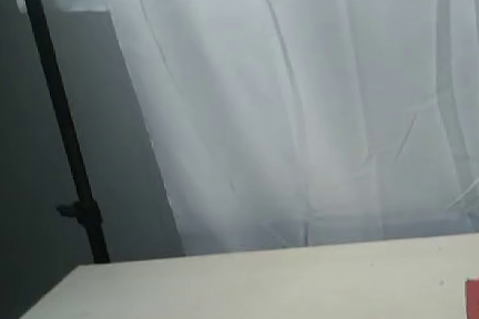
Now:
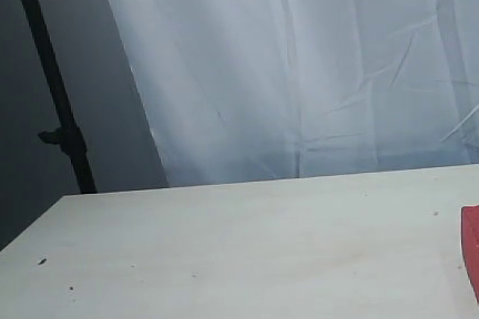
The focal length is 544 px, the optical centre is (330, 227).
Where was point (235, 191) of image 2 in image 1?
[245, 260]
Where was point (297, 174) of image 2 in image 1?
[306, 242]
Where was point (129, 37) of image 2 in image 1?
[148, 116]
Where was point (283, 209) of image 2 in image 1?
[292, 279]
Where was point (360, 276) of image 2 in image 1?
out of view
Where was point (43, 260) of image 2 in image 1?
out of view
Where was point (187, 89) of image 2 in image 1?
[202, 163]
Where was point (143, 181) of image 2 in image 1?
[156, 249]
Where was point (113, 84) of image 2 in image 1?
[131, 159]
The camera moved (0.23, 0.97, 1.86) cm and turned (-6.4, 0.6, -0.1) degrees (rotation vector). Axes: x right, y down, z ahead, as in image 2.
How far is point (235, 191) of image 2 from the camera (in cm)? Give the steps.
Same point in image 1: (245, 260)
Lens distortion: small
Without the rotation = (245, 260) rotated by (6.4, -0.6, 0.1) degrees = (239, 199)
Shift in y = 199 − 191 = 8 px, too small to triangulate
Depth by eye ≈ 68.9 cm
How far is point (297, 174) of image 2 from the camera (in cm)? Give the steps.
Same point in image 1: (306, 242)
Lens distortion: small
Without the rotation = (306, 242) rotated by (6.4, -0.6, 0.1) degrees = (300, 181)
Shift in y = 181 − 174 = 7 px, too small to triangulate
Depth by eye ≈ 76.2 cm
